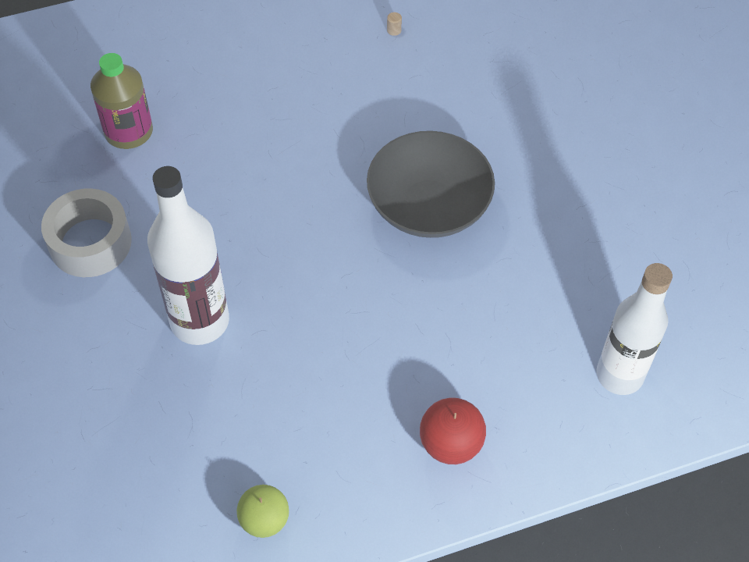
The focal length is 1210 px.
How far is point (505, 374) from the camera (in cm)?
150.8
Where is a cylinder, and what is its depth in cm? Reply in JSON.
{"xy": [394, 23], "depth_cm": 178.3}
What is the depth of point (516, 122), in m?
1.720
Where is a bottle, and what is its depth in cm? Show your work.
Location: (186, 264)
Opposite edges: (153, 263), (216, 247)
Size in pixels = √((216 - 153)² + (263 - 247)²) = 65 px
Real size ≈ 7.3 cm
Depth = focal length · real size / size in pixels = 1210 · 7.3 / 65 = 135.9 cm
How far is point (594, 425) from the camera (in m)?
1.472
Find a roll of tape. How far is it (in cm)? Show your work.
Location: (78, 212)
Opposite edges: (72, 191), (100, 274)
Size in pixels = √((100 - 72)² + (274 - 191)²) = 88 px
Real size ≈ 11.7 cm
Depth = focal length · real size / size in pixels = 1210 · 11.7 / 88 = 160.9 cm
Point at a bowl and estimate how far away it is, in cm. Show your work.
Location: (431, 183)
Opposite edges: (367, 184), (494, 184)
Size in pixels = 494 - 367 = 127 px
Real size ≈ 17.0 cm
Depth = focal length · real size / size in pixels = 1210 · 17.0 / 127 = 162.0 cm
